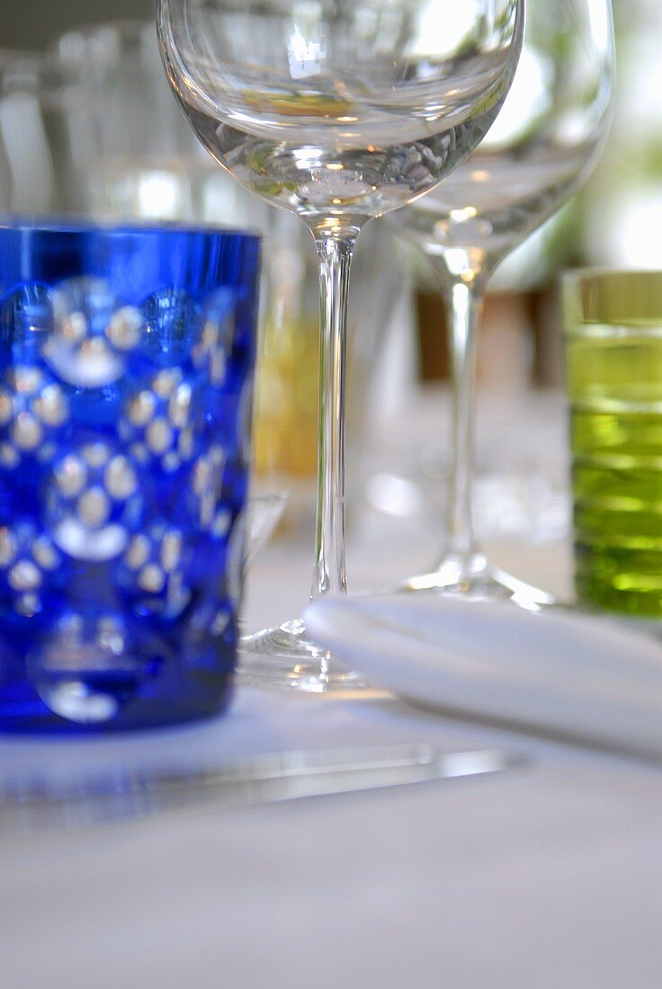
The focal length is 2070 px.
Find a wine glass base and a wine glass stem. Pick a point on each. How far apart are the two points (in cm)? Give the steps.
Wine glass base: pixel (479, 583), depth ≈ 57.7 cm
Wine glass stem: pixel (332, 408), depth ≈ 47.9 cm
Gap in the image plane ≈ 6.0 cm
Depth gap = 57.7 - 47.9 = 9.8 cm
Total distance = √(gap in the image plane² + depth gap²) = √(6.0² + 9.8²) = 11.5 cm
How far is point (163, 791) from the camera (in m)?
0.394
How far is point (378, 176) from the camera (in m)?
0.466
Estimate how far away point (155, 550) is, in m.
0.438
